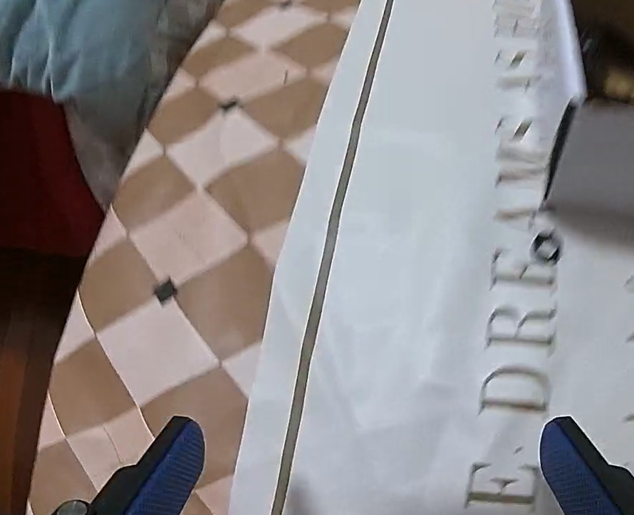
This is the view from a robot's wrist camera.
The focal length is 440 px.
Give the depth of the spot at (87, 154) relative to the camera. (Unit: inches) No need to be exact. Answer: 14 in
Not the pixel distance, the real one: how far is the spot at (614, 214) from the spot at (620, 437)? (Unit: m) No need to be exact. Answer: 0.10 m
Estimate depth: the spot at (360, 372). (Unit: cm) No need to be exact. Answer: 17 cm
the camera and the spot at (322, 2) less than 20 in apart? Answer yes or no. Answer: Yes
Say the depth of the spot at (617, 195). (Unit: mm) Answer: 152 mm
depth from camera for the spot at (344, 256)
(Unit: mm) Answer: 195 mm
